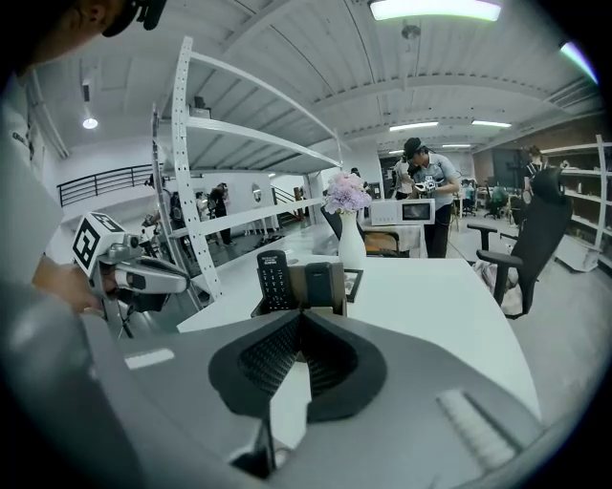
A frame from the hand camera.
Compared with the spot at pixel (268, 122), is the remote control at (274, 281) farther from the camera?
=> no
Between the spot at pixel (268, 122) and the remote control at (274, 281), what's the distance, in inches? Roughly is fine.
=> Roughly 61 in in a straight line.
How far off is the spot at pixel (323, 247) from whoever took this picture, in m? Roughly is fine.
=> 1.28 m from the camera.
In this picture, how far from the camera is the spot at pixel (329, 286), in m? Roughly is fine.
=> About 0.22 m from the camera.
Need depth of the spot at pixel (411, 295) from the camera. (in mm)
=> Somewhere near 312 mm.
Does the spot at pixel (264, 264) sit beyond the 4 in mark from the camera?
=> yes
